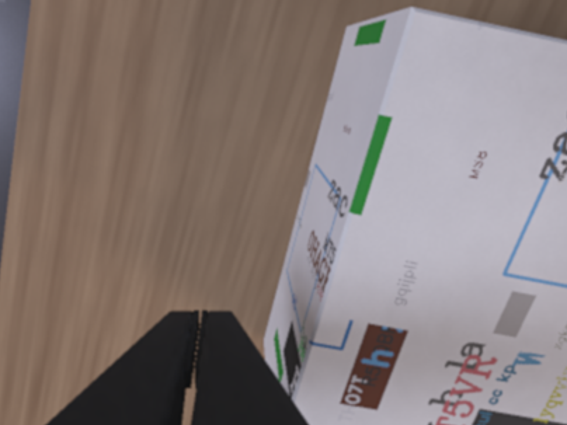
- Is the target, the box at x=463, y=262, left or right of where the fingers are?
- Right.
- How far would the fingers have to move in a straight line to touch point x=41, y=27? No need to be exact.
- Roughly 102 mm.
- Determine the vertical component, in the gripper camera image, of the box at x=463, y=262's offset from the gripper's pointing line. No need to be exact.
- Just 20 mm up.
